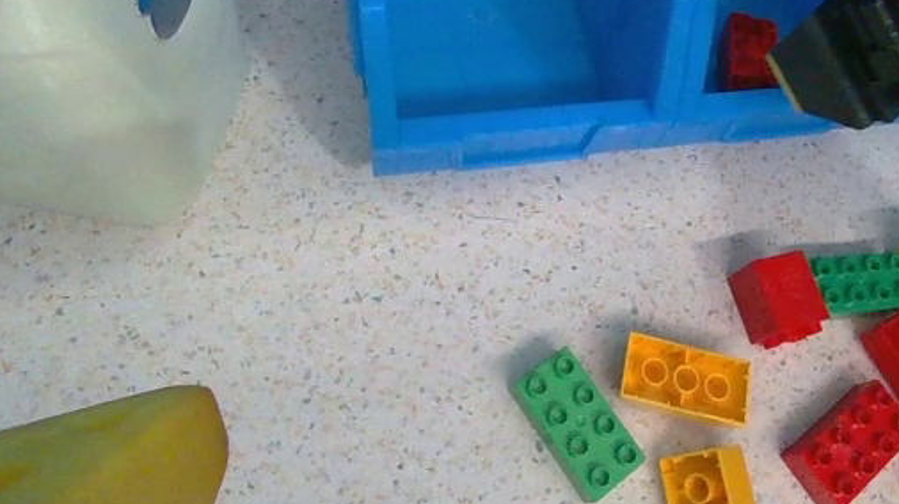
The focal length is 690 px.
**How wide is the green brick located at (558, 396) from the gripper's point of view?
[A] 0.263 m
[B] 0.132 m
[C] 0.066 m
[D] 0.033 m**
[D] 0.033 m

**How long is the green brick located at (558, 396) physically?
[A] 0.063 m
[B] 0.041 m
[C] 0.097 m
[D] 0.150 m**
[A] 0.063 m

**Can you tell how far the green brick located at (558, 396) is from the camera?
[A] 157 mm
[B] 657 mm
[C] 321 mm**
[C] 321 mm

